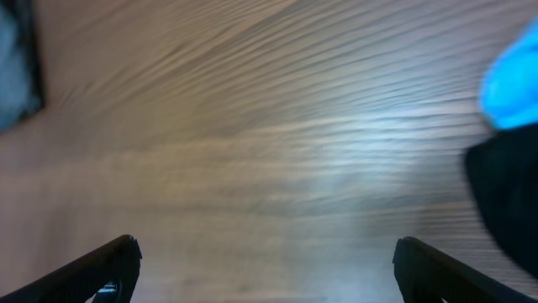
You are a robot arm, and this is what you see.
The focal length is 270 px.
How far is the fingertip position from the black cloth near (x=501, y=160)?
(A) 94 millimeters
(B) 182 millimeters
(B)
